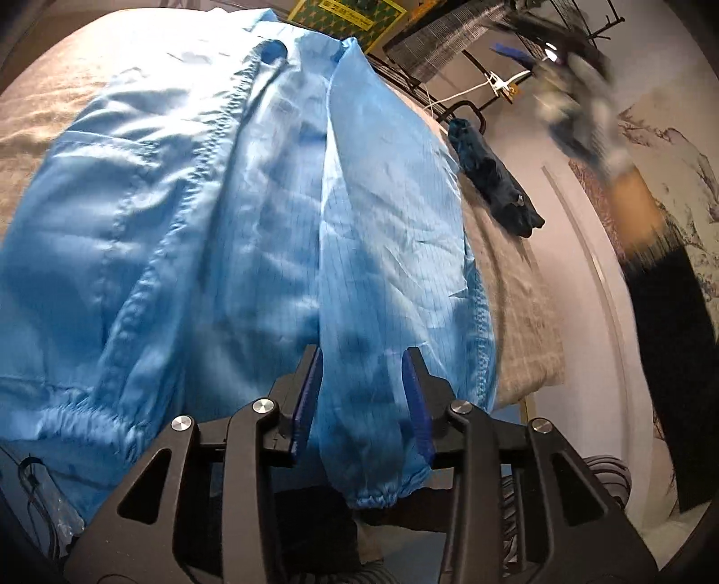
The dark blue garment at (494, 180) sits 479 mm from the camera.
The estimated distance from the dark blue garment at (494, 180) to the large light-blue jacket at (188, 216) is 542 mm.
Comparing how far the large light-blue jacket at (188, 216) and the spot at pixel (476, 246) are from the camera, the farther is the spot at pixel (476, 246).
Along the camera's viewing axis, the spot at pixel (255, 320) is 140 mm out.
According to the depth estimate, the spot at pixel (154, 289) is 98 mm from the camera.
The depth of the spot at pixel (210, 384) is 109 mm.
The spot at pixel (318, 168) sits 217 mm from the camera.
